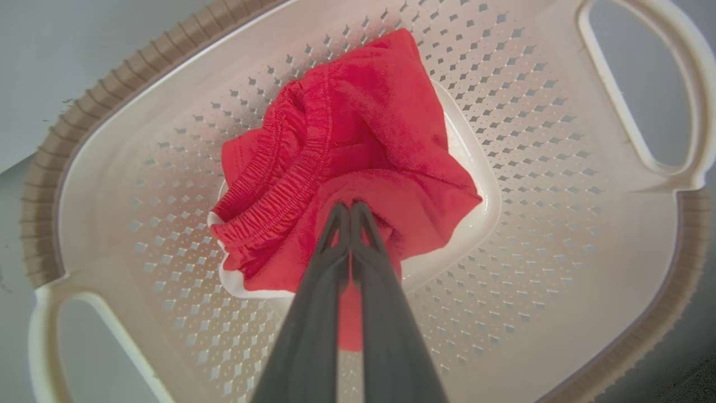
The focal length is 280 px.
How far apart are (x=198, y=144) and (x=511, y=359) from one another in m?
0.242

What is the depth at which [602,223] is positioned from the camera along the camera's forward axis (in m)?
0.190

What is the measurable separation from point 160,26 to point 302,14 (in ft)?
0.355

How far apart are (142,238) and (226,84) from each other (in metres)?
0.100

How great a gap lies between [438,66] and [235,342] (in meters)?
0.265

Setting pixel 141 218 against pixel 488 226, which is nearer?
pixel 141 218

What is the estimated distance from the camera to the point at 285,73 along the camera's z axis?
0.170 m

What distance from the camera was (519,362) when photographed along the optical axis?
0.534 feet

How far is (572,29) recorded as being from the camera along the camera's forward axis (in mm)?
159

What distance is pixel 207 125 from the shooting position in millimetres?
169

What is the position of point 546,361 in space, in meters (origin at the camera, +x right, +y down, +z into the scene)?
(0.112, 0.101, 0.155)

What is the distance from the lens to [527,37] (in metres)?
0.184

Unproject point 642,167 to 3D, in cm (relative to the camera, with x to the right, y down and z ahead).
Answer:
(17.6, -1.5, 16.0)

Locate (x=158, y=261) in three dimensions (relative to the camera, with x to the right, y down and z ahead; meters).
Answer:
(-0.116, 0.042, 0.158)

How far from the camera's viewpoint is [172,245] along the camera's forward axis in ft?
0.554

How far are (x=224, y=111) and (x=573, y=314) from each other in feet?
0.839

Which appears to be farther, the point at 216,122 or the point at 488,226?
the point at 488,226

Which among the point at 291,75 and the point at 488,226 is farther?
the point at 488,226

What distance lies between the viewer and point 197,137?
172 millimetres

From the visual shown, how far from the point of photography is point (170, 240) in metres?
0.168

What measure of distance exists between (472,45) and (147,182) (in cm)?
24.4
